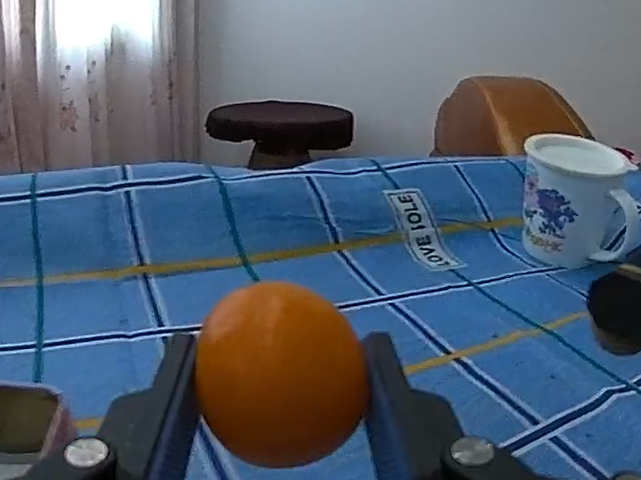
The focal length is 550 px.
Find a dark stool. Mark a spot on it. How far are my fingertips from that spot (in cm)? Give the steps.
Where the fingertips would meet: at (278, 354), depth: about 13.1 cm
Dark stool: at (283, 131), depth: about 209.6 cm
Forward = object depth - fingertip depth = 209.6 - 13.1 = 196.5 cm
Right of the fingertips: about 1.4 cm
Down from the fingertips: about -34.9 cm
Distance = sqrt(forward^2 + right^2 + down^2) = sqrt(196.5^2 + 1.4^2 + (-34.9)^2) = 199.6 cm
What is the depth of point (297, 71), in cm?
254.8
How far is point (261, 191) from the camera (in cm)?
44.7
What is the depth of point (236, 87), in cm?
261.3
